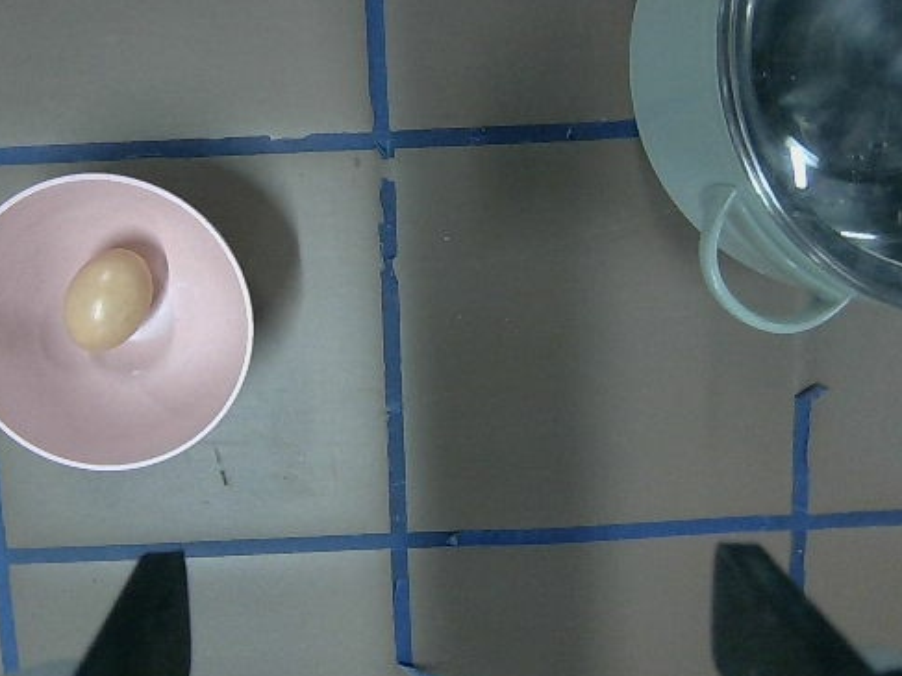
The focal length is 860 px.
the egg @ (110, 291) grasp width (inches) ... 2
